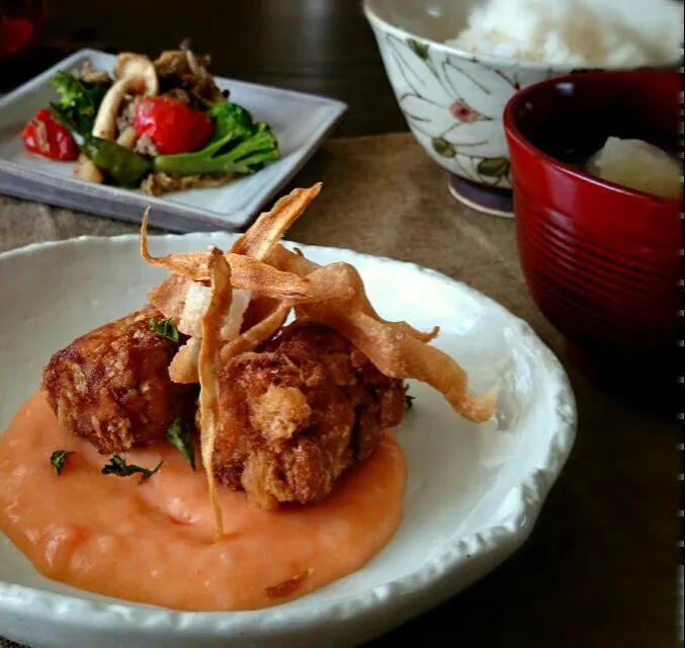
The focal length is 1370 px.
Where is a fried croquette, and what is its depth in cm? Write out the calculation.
Pixel: (303, 414)
Edge pixels: (228, 485), (365, 357)
Apparent size = sqrt((365 - 228)^2 + (485 - 357)^2) = 187 px
True size ≈ 5.4 cm
Depth = focal length * true size / apparent size = 1370 * 5.4 / 187 = 39.6 cm
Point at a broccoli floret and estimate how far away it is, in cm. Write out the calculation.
Pixel: (227, 147)
Edge pixels: (156, 170), (272, 132)
Apparent size = sqrt((272 - 156)^2 + (170 - 132)^2) = 122 px
True size ≈ 5.3 cm
Depth = focal length * true size / apparent size = 1370 * 5.3 / 122 = 59.5 cm
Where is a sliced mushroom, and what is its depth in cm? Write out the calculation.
Pixel: (123, 85)
Edge pixels: (95, 136), (146, 57)
Apparent size = sqrt((146 - 95)^2 + (136 - 57)^2) = 94 px
True size ≈ 4.3 cm
Depth = focal length * true size / apparent size = 1370 * 4.3 / 94 = 62.7 cm
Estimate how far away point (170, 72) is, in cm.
63.6
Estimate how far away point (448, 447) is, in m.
0.42
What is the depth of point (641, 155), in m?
0.43
